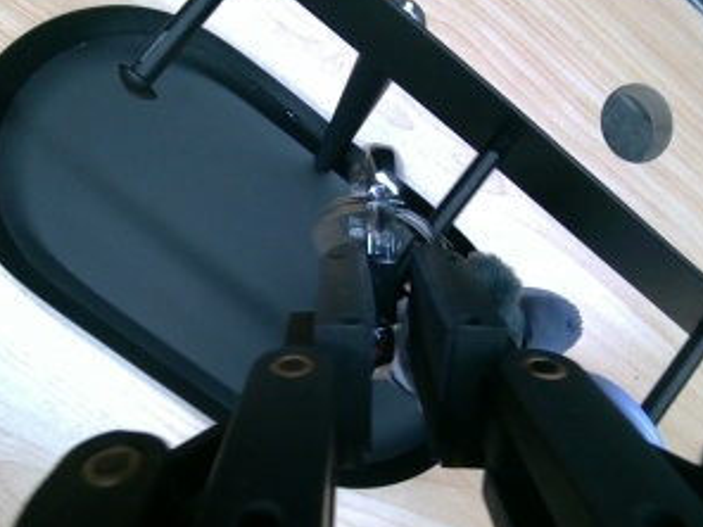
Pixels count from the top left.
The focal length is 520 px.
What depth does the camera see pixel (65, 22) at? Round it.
26cm
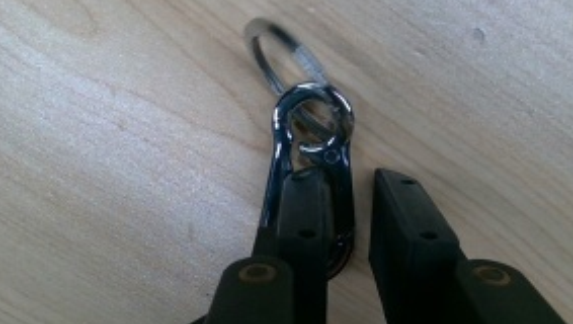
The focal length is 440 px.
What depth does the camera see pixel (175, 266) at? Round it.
11cm
